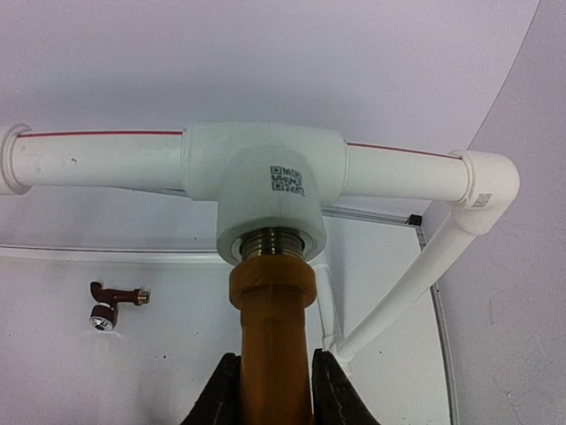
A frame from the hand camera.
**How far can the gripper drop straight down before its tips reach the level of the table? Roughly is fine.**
36 centimetres.

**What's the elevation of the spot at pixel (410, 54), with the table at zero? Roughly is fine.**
36 centimetres.

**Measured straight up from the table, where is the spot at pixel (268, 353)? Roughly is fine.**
38 centimetres.

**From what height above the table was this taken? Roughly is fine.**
47 centimetres.

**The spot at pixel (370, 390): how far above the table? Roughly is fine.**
0 centimetres.

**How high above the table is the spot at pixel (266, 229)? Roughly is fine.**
39 centimetres.

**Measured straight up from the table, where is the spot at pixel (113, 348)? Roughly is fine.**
0 centimetres.

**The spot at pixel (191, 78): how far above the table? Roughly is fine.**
24 centimetres.

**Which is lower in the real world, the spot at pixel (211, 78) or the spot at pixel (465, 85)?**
The spot at pixel (211, 78).

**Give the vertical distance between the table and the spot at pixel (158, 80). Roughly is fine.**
24 centimetres.

